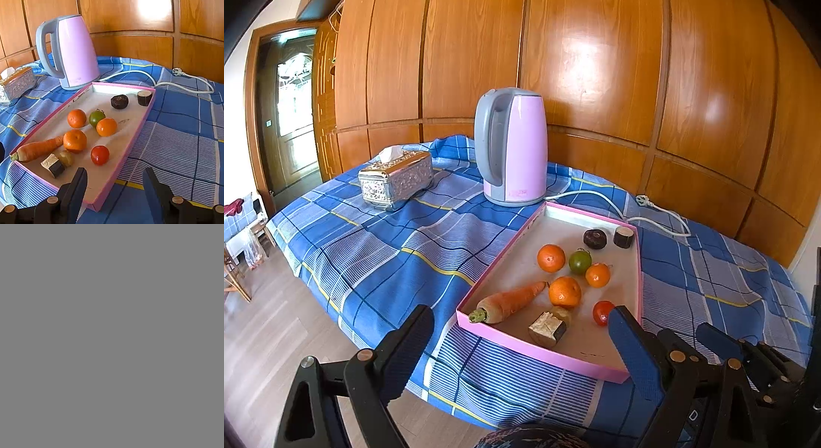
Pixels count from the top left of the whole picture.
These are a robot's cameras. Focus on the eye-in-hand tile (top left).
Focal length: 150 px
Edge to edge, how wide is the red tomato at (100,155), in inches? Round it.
about 1 in
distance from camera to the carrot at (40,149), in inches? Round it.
about 9 in
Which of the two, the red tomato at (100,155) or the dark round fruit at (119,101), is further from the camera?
the dark round fruit
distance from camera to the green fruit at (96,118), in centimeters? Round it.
about 28 cm
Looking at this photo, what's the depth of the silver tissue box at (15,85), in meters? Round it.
about 0.47 m
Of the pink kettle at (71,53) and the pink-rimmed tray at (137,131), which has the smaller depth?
the pink-rimmed tray
